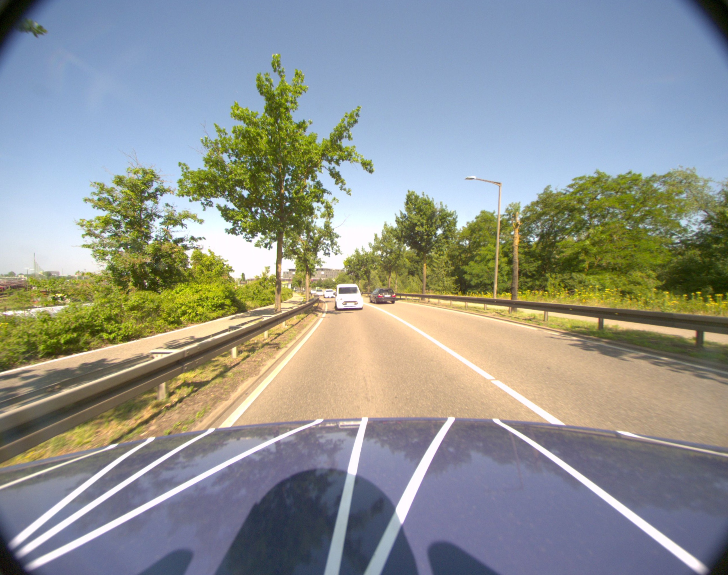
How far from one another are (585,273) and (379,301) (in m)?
18.2

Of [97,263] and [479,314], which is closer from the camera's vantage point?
[97,263]

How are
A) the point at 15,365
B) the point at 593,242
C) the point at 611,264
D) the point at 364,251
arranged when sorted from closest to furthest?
the point at 15,365 < the point at 593,242 < the point at 611,264 < the point at 364,251

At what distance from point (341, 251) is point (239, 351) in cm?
2035

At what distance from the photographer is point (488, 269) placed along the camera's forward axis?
27.7m

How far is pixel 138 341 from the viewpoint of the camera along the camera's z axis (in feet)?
23.6

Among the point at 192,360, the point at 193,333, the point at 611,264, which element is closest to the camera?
the point at 192,360

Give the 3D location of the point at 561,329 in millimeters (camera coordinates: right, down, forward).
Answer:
(6249, 1243, 8169)

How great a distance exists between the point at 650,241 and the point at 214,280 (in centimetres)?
3022

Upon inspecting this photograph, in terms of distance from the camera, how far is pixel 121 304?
741 cm

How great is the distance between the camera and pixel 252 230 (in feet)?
28.3

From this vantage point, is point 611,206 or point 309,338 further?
point 611,206

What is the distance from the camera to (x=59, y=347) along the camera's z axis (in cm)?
520

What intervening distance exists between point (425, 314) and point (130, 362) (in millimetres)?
12228

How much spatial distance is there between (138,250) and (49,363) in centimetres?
678

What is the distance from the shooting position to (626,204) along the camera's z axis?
76.9ft

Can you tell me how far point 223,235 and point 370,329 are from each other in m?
6.87

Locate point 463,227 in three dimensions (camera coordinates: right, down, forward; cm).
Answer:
(1747, -1118, 4539)

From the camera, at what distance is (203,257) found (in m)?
16.6

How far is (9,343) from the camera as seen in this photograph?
5151 millimetres

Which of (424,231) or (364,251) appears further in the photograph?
(364,251)

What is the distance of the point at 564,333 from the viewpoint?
24.4 feet

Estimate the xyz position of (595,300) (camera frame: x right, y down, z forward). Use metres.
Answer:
(12.97, 0.56, 14.39)
